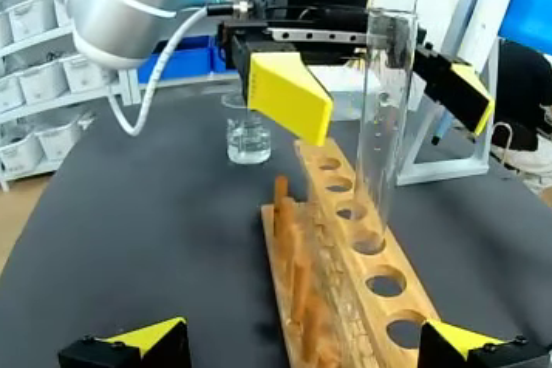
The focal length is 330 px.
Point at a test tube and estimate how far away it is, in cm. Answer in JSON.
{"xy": [390, 34], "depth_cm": 11.1}
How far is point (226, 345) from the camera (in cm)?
21.4
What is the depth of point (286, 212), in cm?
23.9
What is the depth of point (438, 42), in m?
2.330
